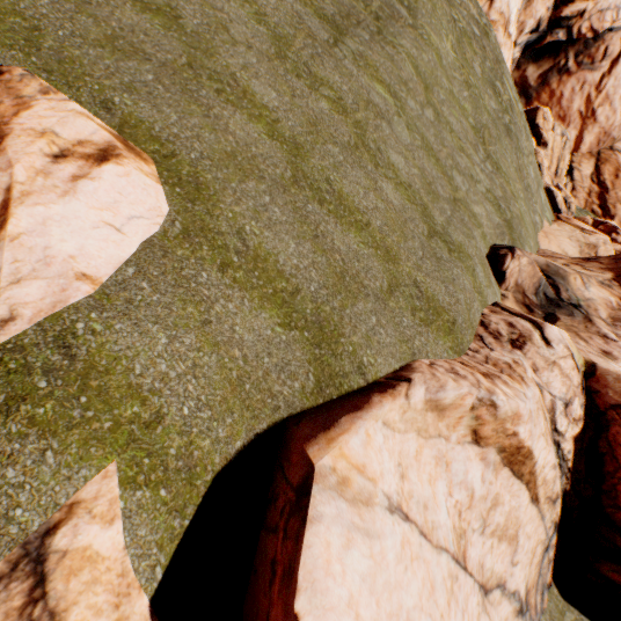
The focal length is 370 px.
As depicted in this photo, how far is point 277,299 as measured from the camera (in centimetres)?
619

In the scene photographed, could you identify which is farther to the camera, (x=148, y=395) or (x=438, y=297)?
(x=438, y=297)

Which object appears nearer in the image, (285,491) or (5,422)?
(5,422)

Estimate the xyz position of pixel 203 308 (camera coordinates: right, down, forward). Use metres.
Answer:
(-1.48, -0.01, 5.26)

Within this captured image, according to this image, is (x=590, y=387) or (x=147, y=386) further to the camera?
(x=590, y=387)

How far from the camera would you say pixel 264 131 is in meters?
8.09

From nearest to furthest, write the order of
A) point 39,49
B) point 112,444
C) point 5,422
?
point 5,422
point 112,444
point 39,49

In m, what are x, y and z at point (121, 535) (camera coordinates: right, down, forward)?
(-1.82, 2.18, 3.57)

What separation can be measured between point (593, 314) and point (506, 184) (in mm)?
7238

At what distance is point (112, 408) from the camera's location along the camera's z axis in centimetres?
408

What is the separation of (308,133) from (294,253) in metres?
3.80

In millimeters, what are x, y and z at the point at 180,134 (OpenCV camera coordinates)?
(-2251, -3037, 6744)

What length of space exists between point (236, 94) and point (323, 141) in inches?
85.7

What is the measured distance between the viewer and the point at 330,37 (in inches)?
474

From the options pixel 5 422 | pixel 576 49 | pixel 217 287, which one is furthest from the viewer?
pixel 576 49

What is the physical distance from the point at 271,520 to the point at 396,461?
1.96 metres

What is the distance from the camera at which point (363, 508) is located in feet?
14.1

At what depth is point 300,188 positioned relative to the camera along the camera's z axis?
308 inches

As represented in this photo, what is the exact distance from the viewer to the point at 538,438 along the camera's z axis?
731 cm

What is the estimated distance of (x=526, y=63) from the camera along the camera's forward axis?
1602 inches

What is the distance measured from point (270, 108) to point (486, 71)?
18.4 m

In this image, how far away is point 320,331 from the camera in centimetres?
632

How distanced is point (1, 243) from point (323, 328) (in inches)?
169
